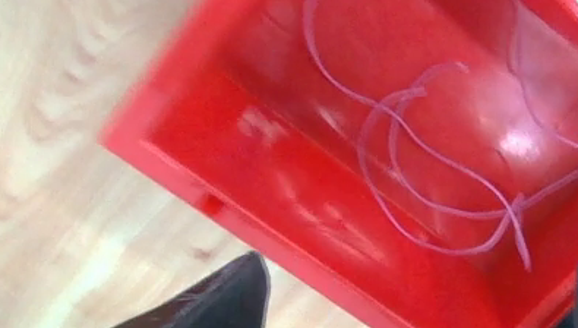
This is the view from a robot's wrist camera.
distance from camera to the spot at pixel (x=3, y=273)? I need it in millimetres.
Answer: The spot at pixel (x=3, y=273) sits about 306 millimetres away.
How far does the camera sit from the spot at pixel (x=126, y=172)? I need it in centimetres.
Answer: 27.9 centimetres from the camera.
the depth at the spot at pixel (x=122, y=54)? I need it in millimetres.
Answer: Somewhere near 259 millimetres.
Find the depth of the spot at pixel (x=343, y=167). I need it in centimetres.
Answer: The spot at pixel (x=343, y=167) sits about 25.7 centimetres away.
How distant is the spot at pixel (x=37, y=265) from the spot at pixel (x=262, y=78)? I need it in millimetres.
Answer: About 136 millimetres.
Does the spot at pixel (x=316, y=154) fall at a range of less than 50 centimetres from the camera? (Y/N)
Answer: Y
